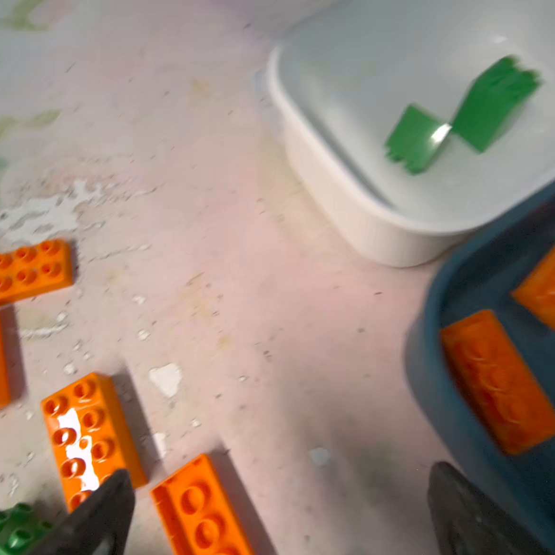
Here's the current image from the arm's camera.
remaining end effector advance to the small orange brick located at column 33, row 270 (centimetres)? Estimated 13.9 cm.
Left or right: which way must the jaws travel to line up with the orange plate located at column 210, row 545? I'd say left.
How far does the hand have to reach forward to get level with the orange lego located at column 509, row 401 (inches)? Close to 2.5 in.
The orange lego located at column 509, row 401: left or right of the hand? Right!
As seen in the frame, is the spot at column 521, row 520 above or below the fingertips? The spot at column 521, row 520 appears below the fingertips in the frame.
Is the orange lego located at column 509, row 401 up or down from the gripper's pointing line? In the tool frame, the vertical direction toward the orange lego located at column 509, row 401 is down.
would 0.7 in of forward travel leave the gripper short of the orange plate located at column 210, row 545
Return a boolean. True
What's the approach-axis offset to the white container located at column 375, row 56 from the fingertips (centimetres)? 23.4 cm more.
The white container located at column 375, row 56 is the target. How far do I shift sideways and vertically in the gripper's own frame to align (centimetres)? The gripper should go 7.9 cm right and 13.1 cm up.
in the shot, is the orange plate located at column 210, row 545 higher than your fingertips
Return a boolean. False.
